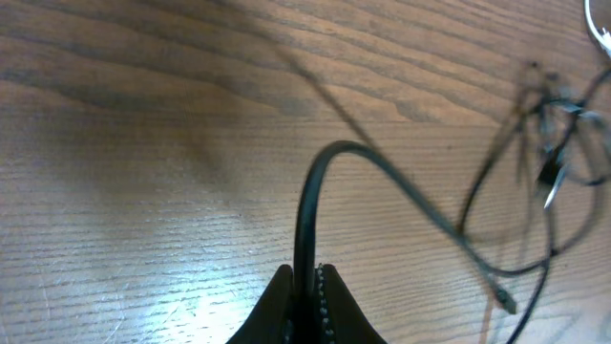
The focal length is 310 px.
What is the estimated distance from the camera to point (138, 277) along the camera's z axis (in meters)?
0.143

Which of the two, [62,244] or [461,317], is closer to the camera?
[62,244]

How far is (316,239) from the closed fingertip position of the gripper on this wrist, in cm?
8.6

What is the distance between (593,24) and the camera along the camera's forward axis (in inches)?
11.34

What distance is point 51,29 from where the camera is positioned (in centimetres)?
12.5

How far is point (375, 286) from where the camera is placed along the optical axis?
0.200 m

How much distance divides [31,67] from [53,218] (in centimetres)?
6.2

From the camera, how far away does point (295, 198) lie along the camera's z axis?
0.173 metres

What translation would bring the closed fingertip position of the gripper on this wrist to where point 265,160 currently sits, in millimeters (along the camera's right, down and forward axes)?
(-22, -40, 70)

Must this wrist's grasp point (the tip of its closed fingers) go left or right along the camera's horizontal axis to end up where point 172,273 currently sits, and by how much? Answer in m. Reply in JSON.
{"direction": "left", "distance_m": 0.065}

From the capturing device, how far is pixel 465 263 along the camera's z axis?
234 mm

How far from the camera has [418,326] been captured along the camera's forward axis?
0.716ft

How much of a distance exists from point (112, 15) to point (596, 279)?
462 mm

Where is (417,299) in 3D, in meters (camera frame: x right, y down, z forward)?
(0.077, 0.089, 0.216)

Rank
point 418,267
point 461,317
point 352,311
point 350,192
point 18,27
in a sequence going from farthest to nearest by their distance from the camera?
point 461,317
point 418,267
point 350,192
point 18,27
point 352,311

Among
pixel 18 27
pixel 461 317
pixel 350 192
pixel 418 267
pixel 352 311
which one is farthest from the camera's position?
pixel 461 317

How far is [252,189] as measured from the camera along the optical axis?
16.3 cm

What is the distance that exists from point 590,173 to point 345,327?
1.196 feet

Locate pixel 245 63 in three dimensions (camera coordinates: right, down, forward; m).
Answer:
(-0.032, -0.056, 0.158)

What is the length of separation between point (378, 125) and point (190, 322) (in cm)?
15.2

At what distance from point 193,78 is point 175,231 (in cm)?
7.4

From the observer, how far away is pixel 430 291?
8.69 inches

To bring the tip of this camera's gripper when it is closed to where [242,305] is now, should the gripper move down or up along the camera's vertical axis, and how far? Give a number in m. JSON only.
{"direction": "down", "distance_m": 0.037}

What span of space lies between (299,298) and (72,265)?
113 mm

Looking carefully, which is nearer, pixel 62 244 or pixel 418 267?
pixel 62 244

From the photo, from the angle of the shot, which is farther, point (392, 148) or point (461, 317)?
point (461, 317)

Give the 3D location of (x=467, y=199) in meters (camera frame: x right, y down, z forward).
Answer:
(0.119, 0.020, 0.231)
